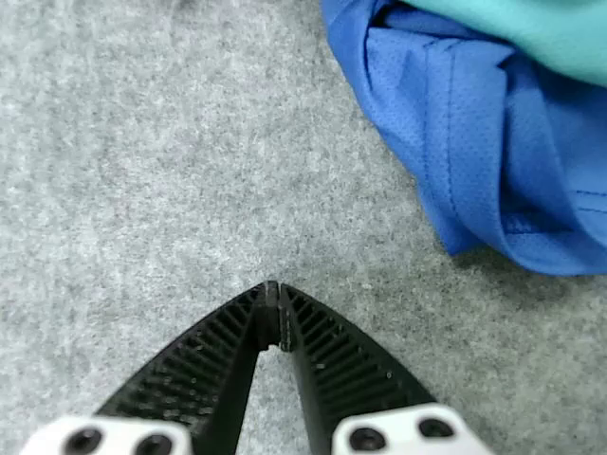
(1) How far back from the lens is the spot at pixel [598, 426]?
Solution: approx. 12.0 cm
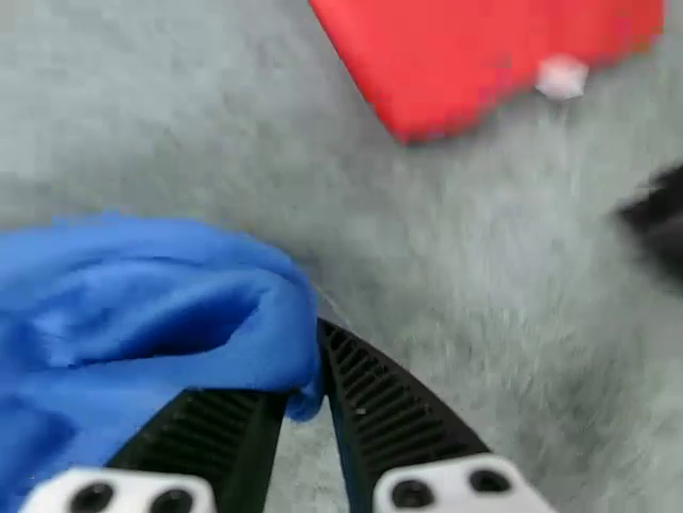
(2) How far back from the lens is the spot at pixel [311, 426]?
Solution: approx. 21.3 cm
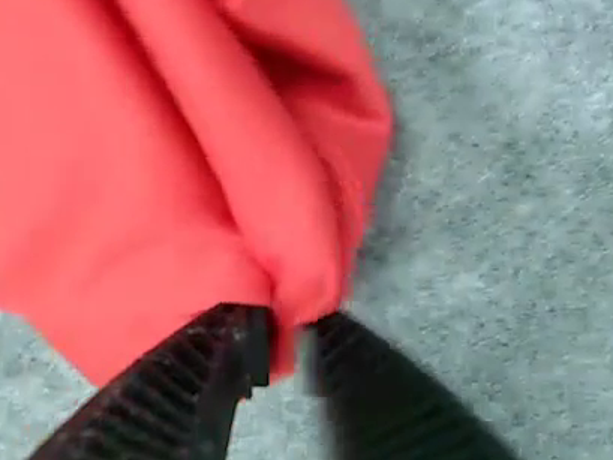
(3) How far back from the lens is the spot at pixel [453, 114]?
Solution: approx. 14.8 cm
